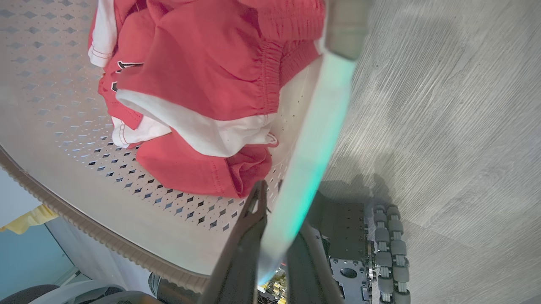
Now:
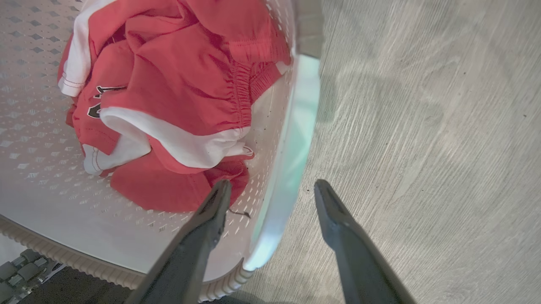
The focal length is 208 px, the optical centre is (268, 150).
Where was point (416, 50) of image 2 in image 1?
out of view
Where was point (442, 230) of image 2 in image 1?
[488, 108]
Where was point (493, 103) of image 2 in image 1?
out of view
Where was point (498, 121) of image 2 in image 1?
out of view
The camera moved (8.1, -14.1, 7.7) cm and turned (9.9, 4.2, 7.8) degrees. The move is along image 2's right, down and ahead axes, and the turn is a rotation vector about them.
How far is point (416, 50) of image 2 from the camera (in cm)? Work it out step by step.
Match in image 1: out of view, so can't triangulate
Depth ≈ 18.1 cm
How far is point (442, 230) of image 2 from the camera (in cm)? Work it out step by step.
Match in image 1: (488, 108)
Lens distortion: too large to triangulate
Depth ≈ 22.9 cm
